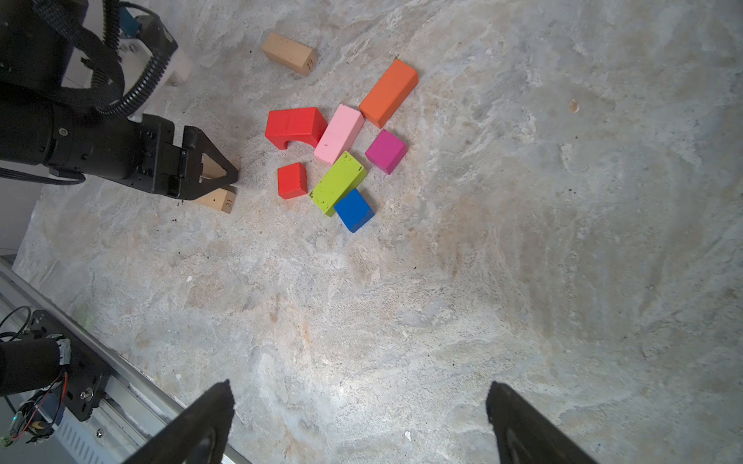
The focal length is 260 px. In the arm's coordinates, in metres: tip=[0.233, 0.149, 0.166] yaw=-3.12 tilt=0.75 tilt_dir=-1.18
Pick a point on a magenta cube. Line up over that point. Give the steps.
Magenta cube: at (388, 149)
Going straight down, the gripper lands at: (410, 345)
Gap right in the picture ~ -0.010 m
Gap up in the picture ~ 0.176 m
Picture right, in the arm's axes = (cos(yaw), sin(yaw)) = (cos(-3.12), sin(-3.12)) = (-1.000, -0.022)
Picture up, in the arm's axes = (-sin(yaw), cos(yaw)) = (0.022, -1.000)
Move = gap right * picture right + gap up * picture up = -0.010 * (-1.000, -0.022) + 0.176 * (0.022, -1.000) = (0.014, -0.176) m
Target = tip + move = (0.233, 0.149) + (0.014, -0.176) = (0.247, -0.027) m
Length of the move = sqrt(0.014**2 + (-0.176)**2) = 0.177 m
Lined up before moving (within 0.02 m)? 0.177 >= 0.02, so no
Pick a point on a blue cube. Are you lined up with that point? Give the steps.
Blue cube: at (354, 211)
Going straight down, the gripper lands at: (410, 345)
Gap right in the picture ~ -0.047 m
Gap up in the picture ~ 0.120 m
Picture right, in the arm's axes = (cos(yaw), sin(yaw)) = (cos(-3.12), sin(-3.12)) = (-1.000, -0.022)
Picture up, in the arm's axes = (-sin(yaw), cos(yaw)) = (0.022, -1.000)
Move = gap right * picture right + gap up * picture up = -0.047 * (-1.000, -0.022) + 0.120 * (0.022, -1.000) = (0.050, -0.119) m
Target = tip + move = (0.233, 0.149) + (0.050, -0.119) = (0.283, 0.030) m
Length of the move = sqrt(0.050**2 + (-0.119)**2) = 0.129 m
Lined up (within 0.02 m)? 0.129 >= 0.02, so no
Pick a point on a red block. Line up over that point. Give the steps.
Red block: at (300, 124)
Going straight down, the gripper lands at: (410, 345)
Gap right in the picture ~ -0.103 m
Gap up in the picture ~ 0.215 m
Picture right, in the arm's axes = (cos(yaw), sin(yaw)) = (cos(-3.12), sin(-3.12)) = (-1.000, -0.022)
Picture up, in the arm's axes = (-sin(yaw), cos(yaw)) = (0.022, -1.000)
Move = gap right * picture right + gap up * picture up = -0.103 * (-1.000, -0.022) + 0.215 * (0.022, -1.000) = (0.108, -0.213) m
Target = tip + move = (0.233, 0.149) + (0.108, -0.213) = (0.341, -0.064) m
Length of the move = sqrt(0.108**2 + (-0.213)**2) = 0.239 m
Lined up before moving (within 0.02 m)? 0.239 >= 0.02, so no
